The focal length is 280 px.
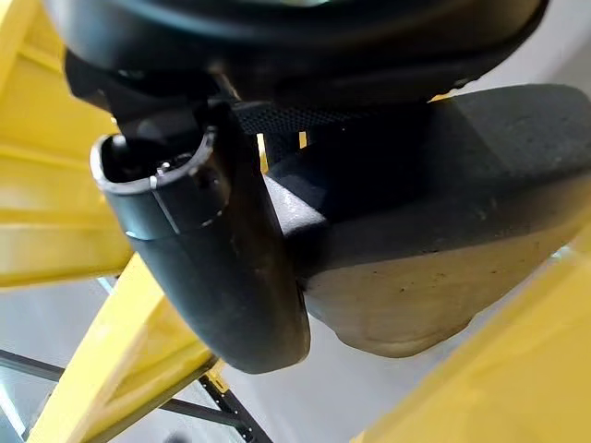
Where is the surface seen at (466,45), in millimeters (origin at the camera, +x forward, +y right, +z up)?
(46, 28, 30)

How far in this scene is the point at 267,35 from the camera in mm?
42

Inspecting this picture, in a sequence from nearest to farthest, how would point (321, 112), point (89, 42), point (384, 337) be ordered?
point (89, 42) → point (321, 112) → point (384, 337)

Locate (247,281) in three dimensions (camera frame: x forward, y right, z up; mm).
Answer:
(68, -12, -12)

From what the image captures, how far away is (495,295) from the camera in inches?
4.72

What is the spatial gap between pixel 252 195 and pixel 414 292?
0.071 metres

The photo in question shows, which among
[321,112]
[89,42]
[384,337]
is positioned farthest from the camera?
[384,337]

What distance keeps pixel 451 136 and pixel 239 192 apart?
0.195 ft

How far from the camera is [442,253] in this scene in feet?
0.263

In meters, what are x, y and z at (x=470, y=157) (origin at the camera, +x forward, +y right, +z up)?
(0.072, 0.045, 0.019)

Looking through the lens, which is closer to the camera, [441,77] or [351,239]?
[441,77]

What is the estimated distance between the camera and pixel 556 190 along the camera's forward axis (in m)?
0.071

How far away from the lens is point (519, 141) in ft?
0.237

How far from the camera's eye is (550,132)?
0.073 metres

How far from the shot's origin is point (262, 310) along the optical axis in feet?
0.243

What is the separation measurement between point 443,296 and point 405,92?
3.26 inches

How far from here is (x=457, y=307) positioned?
0.121 m

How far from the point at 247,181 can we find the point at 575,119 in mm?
89

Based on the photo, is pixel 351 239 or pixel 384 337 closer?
pixel 351 239

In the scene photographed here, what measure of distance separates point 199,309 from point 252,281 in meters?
0.016

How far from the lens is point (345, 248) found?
76 mm

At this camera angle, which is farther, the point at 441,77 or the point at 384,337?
the point at 384,337

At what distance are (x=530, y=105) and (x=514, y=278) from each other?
6.5 centimetres
